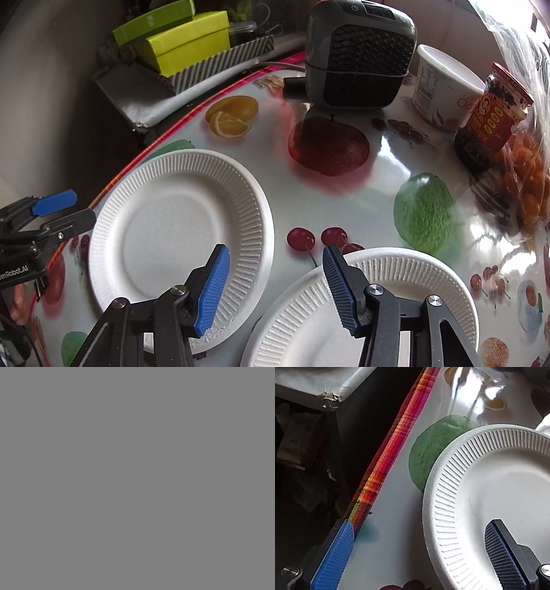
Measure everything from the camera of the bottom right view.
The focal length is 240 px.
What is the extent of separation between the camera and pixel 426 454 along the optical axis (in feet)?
0.617

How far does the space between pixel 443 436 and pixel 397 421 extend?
0.043 meters

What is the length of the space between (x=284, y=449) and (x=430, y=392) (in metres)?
0.351

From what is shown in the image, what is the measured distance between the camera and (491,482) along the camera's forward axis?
0.177 m

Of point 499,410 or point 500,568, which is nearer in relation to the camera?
point 500,568

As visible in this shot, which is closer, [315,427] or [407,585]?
[407,585]

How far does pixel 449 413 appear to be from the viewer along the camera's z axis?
0.706 feet

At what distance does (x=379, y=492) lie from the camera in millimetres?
169

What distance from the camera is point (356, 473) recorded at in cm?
42.6

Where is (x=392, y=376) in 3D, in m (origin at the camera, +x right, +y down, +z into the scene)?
(-0.035, -0.177, 0.384)

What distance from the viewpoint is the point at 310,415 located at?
17.94 inches

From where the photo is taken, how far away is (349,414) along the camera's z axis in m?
0.302

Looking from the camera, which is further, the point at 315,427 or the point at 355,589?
the point at 315,427

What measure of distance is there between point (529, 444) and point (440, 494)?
104 millimetres

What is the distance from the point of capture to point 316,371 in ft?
0.775

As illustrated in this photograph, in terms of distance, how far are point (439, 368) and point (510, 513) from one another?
185 mm

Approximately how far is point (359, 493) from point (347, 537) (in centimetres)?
6.3

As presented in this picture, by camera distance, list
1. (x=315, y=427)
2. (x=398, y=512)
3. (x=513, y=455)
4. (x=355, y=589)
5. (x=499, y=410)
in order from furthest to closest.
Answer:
(x=315, y=427), (x=499, y=410), (x=513, y=455), (x=398, y=512), (x=355, y=589)

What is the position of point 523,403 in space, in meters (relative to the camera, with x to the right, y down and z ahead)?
(0.131, -0.087, 0.247)

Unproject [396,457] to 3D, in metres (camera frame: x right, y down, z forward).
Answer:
(-0.013, -0.017, 0.186)

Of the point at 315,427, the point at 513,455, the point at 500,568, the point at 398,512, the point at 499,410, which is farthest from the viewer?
the point at 315,427

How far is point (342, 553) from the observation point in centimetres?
10.1

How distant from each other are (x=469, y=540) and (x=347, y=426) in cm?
23.6
